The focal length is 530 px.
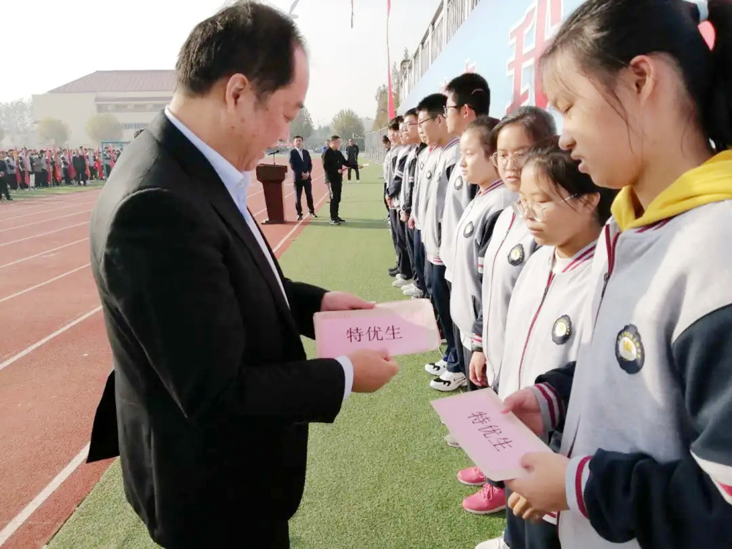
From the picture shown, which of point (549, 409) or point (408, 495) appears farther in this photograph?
point (408, 495)

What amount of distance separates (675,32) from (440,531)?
6.71 ft

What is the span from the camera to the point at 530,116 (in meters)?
2.27

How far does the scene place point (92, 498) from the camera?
2.56 m

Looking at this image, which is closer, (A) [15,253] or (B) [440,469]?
(B) [440,469]

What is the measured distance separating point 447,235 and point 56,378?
3123mm

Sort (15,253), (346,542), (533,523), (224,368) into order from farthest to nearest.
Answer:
(15,253) → (346,542) → (533,523) → (224,368)

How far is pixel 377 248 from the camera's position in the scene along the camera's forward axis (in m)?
8.16

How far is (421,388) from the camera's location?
3500mm

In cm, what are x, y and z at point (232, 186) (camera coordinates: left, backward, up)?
(32, -126, 21)

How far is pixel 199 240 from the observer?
1.02 metres

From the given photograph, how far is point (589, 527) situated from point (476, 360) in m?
1.34

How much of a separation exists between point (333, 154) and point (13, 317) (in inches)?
261

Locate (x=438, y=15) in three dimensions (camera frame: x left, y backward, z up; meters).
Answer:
(-1.34, -9.72, 4.79)

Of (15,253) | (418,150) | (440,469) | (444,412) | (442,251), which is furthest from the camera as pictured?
(15,253)

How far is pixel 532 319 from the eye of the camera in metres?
1.62

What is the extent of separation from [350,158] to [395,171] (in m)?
11.9

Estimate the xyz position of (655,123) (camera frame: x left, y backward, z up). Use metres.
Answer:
(-0.47, -0.86, 0.25)

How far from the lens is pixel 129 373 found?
3.97ft

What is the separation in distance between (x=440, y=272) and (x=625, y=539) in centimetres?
290

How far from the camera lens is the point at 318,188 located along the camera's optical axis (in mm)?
20031

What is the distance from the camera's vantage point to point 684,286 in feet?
2.51

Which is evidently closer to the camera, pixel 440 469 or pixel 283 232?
pixel 440 469
